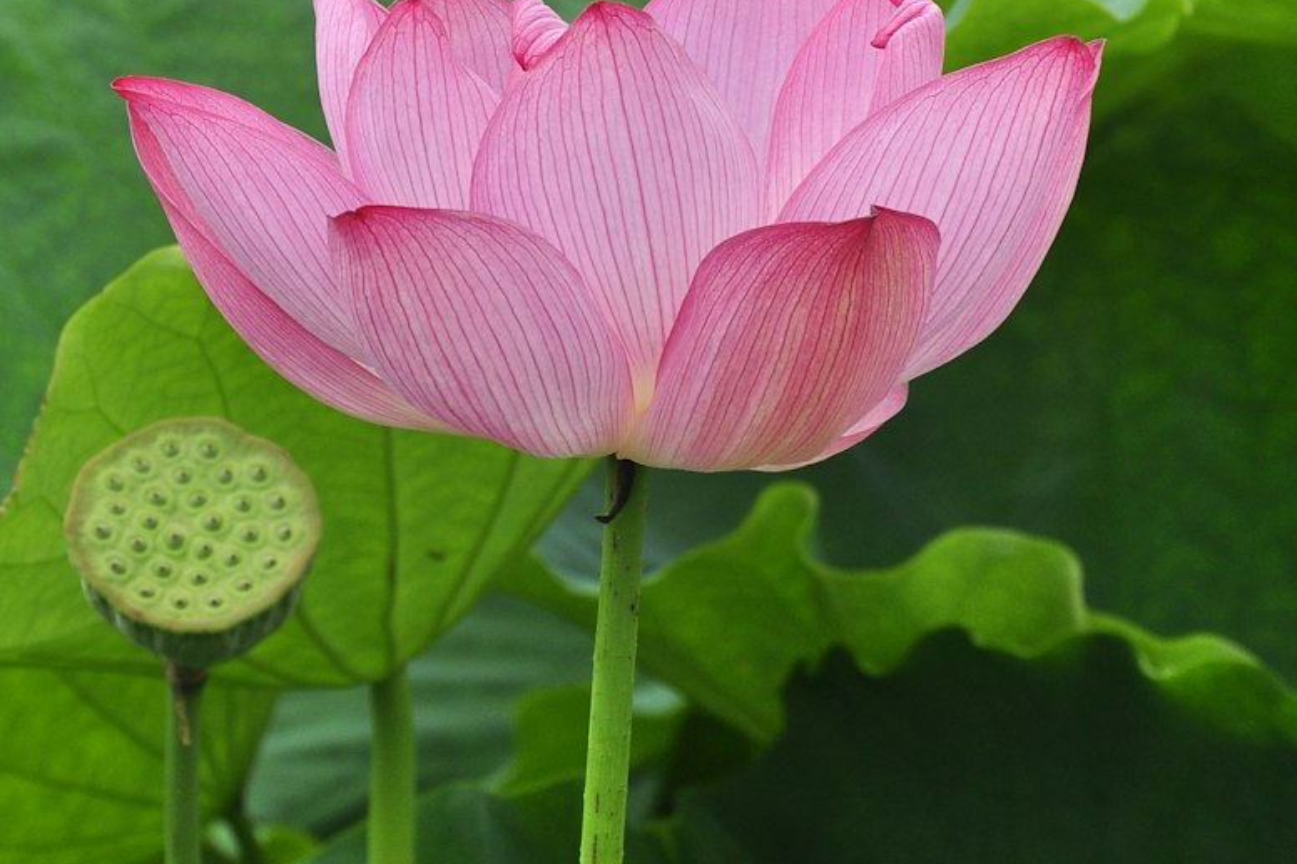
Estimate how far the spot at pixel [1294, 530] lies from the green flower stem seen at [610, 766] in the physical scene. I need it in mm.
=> 501 mm
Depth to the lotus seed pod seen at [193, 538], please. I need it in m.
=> 0.938 m
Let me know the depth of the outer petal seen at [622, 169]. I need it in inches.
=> 31.4 in
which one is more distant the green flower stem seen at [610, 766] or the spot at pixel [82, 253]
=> the spot at pixel [82, 253]
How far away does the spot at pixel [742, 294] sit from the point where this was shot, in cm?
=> 78.8 cm
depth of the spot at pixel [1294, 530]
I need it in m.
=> 1.270 m
